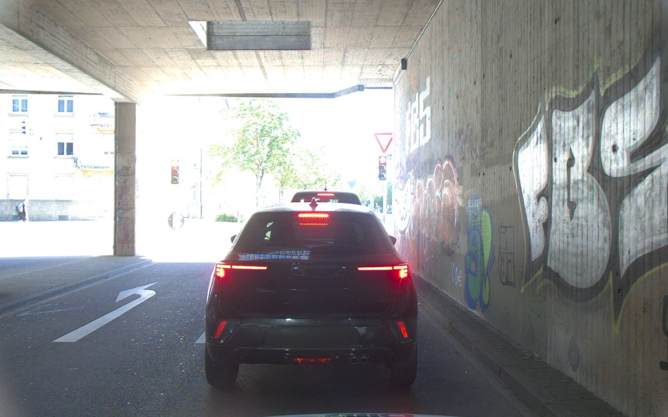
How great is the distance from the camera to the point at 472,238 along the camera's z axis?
26.2 feet

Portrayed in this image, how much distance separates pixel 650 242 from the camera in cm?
375

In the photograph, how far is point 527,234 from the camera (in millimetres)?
5953

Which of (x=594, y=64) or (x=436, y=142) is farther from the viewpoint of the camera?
(x=436, y=142)

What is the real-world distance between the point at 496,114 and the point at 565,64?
1924mm

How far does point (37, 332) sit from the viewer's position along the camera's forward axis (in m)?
6.68

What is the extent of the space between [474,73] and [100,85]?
913 centimetres

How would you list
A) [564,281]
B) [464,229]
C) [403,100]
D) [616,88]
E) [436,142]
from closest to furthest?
[616,88], [564,281], [464,229], [436,142], [403,100]

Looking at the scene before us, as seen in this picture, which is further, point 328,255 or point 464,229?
point 464,229

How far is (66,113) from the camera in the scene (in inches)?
1854

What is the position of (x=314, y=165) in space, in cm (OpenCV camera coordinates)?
(-345, -518, 7804)

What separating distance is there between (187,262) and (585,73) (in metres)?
12.1

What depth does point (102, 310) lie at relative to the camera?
26.5 ft

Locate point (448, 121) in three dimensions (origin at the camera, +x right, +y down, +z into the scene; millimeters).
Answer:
(1831, -1342, 9467)

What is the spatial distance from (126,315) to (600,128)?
20.8 feet

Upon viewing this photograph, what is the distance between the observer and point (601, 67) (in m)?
4.40

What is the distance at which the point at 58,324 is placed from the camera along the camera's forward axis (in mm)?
7047

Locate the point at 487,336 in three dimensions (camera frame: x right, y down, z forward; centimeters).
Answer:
(172, 145, 652)

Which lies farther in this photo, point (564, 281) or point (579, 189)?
point (564, 281)

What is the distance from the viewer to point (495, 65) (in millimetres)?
6918

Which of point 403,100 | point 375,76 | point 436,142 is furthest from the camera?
point 375,76

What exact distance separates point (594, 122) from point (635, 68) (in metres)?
0.66

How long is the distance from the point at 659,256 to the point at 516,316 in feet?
9.15
